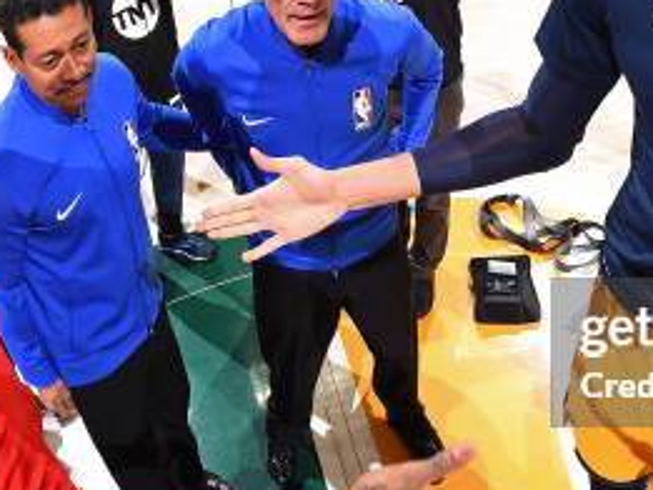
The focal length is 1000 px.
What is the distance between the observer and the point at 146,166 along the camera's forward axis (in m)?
5.24

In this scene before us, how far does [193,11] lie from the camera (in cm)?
728

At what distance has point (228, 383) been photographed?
3.92 meters

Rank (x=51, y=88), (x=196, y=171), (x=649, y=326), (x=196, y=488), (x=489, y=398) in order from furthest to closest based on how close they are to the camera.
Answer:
(x=196, y=171) > (x=489, y=398) > (x=196, y=488) > (x=51, y=88) > (x=649, y=326)

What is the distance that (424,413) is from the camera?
348cm

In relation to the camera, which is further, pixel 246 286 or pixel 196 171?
pixel 196 171

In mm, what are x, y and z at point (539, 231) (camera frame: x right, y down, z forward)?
(978, -64, 4535)

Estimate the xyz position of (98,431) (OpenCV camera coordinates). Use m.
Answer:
(-0.62, 0.51, 2.87)

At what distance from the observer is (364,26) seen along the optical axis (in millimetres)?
2746

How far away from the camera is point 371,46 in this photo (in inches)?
107

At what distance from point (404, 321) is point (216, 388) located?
42.3 inches

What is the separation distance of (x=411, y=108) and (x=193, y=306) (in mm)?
1632

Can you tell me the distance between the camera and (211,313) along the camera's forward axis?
13.9 feet

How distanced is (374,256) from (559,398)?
1187 mm

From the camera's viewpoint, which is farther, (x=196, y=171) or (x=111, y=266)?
(x=196, y=171)

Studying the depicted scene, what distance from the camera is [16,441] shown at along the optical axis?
1.51 m

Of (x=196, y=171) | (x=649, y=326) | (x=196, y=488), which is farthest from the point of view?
(x=196, y=171)

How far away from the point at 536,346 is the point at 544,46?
88.1 inches

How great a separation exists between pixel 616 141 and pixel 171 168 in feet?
8.15

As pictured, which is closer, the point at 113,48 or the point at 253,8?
the point at 253,8

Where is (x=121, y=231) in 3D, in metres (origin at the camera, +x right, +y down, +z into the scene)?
(-0.53, -0.04, 2.65)

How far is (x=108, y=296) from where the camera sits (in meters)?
2.69

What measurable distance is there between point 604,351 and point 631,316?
0.52 ft
